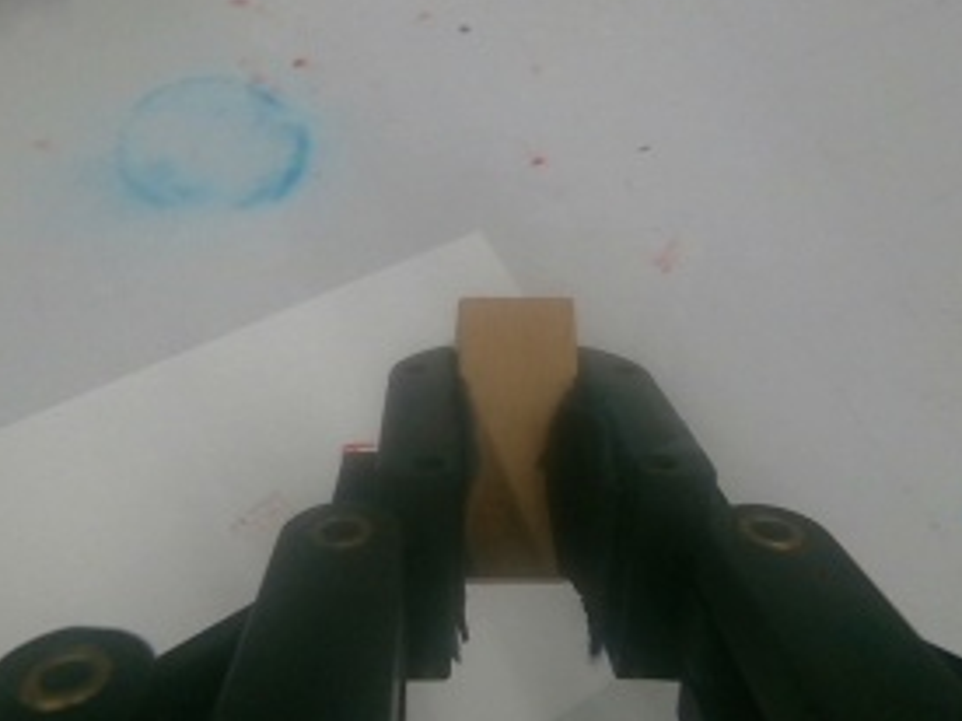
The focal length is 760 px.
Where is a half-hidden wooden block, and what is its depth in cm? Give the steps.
Pixel: (515, 372)
Edge pixels: (517, 299), (517, 579)
Size in pixels = 579 − 299 = 280 px
Physical size ≈ 4.1 cm
Depth = focal length × physical size ÷ size in pixels = 760 × 4.1 ÷ 280 = 11.1 cm
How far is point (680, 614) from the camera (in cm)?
8.0
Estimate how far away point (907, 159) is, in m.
0.219
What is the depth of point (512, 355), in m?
0.110
